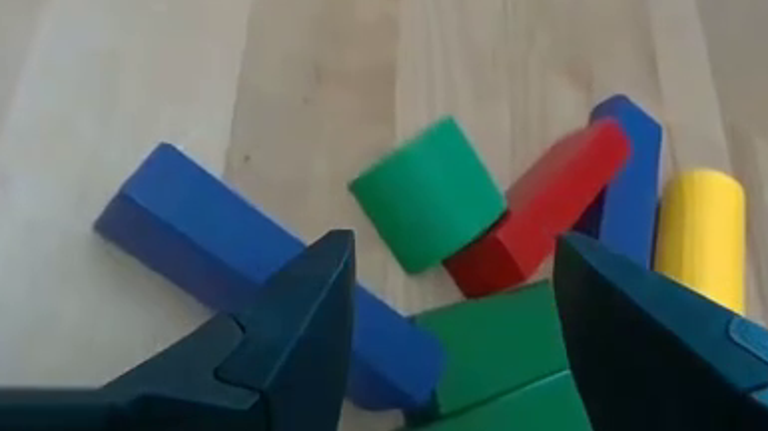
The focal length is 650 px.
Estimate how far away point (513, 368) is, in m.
0.165
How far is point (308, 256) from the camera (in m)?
0.094
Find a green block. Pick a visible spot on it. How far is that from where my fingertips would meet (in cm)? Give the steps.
Where the fingertips would meet: pixel (456, 271), depth ~ 11.0 cm
Green block: pixel (427, 194), depth ~ 16.7 cm
Ahead = object depth - fingertip depth = 16.7 - 11.0 = 5.7 cm
Right of the fingertips ~ -0.2 cm
Down from the fingertips ~ -1.0 cm
Distance = sqrt(ahead**2 + right**2 + down**2) = sqrt(5.7**2 + (-0.2)**2 + (-1.0)**2) = 5.8 cm
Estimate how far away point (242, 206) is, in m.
0.129
